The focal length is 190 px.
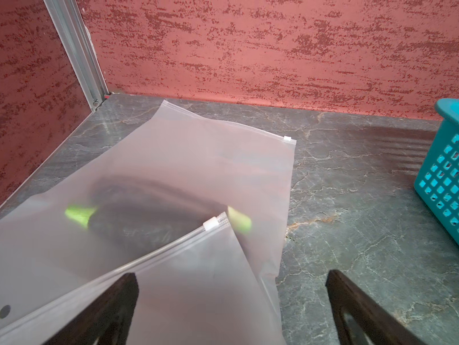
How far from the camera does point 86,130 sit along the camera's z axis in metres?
0.308

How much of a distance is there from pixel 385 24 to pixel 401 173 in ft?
0.805

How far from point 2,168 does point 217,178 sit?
0.294 meters

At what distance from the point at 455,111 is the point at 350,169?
0.120m

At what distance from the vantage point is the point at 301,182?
0.264 m

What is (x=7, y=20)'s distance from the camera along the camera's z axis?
256mm

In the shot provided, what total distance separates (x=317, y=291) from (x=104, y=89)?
0.506 metres

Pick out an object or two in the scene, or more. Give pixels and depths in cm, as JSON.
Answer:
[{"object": "frosted zip-top bag", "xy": [196, 148], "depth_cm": 29.0}]

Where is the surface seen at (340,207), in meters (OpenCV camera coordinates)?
(0.140, 0.041, 0.241)

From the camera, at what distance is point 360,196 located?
0.255 meters

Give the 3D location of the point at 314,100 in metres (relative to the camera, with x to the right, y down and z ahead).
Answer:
(0.191, -0.150, 0.429)

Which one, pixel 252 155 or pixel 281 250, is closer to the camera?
pixel 281 250

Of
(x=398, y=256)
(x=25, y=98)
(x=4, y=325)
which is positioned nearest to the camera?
(x=4, y=325)

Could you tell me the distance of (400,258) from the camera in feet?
0.663

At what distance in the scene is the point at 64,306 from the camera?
0.500ft

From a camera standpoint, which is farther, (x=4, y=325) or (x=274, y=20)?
(x=274, y=20)

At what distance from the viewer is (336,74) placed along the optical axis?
1.276ft

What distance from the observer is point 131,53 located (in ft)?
1.244
